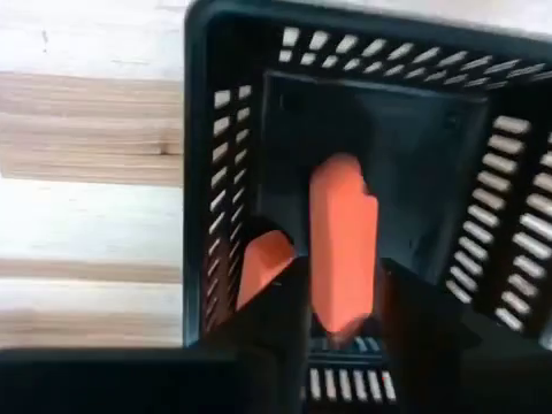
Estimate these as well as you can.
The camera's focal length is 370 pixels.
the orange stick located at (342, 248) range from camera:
10.8 cm
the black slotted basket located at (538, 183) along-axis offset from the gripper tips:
1.4 cm
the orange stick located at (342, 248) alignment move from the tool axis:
Left 0.1 cm / up 0.7 cm
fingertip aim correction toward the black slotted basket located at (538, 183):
Right 6.1 cm / up 2.3 cm
